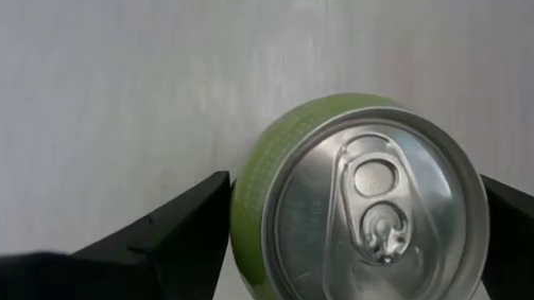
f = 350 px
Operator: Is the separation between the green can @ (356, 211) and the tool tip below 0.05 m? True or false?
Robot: true
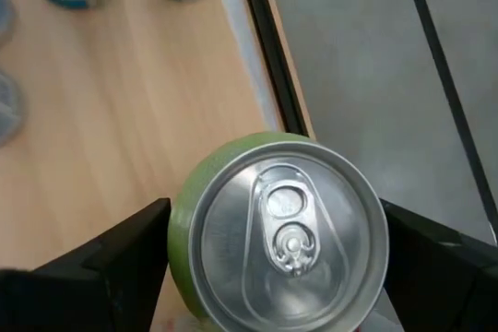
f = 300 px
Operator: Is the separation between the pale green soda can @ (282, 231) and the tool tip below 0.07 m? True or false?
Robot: true
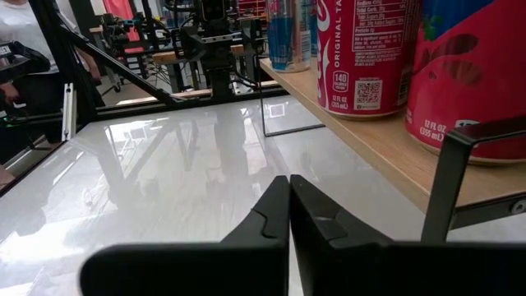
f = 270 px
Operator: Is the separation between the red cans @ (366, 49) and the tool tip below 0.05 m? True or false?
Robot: false
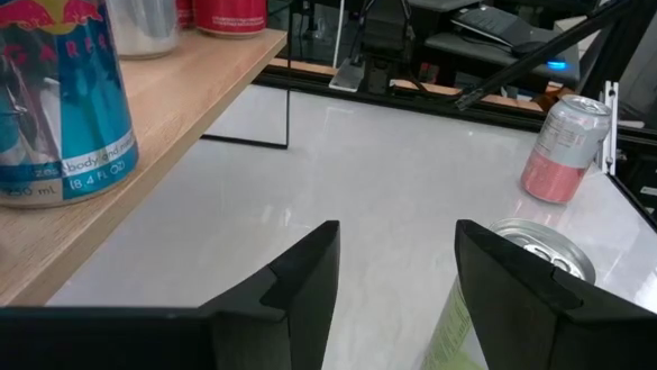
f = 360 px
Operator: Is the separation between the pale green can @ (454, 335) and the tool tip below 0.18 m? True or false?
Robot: true
